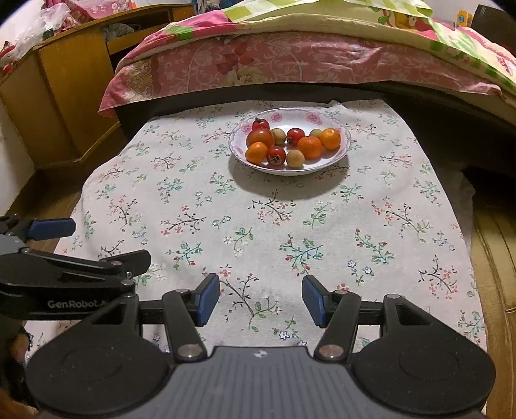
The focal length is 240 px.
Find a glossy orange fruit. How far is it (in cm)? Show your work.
Pixel: (310, 146)
Endpoints: (297, 147), (322, 147)
Size in the image = 322 - 297 = 25 px
Real size: about 3.6 cm
Depth = focal length * real size / size in the image = 240 * 3.6 / 25 = 34.6 cm
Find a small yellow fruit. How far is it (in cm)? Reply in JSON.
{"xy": [294, 156], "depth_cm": 31.2}
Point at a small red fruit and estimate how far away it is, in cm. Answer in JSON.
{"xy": [276, 156], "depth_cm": 31.1}
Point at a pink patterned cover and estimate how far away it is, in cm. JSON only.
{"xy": [210, 63], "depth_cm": 41.9}
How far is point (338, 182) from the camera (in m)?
0.31
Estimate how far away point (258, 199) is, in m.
0.31
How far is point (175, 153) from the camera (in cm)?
39.8
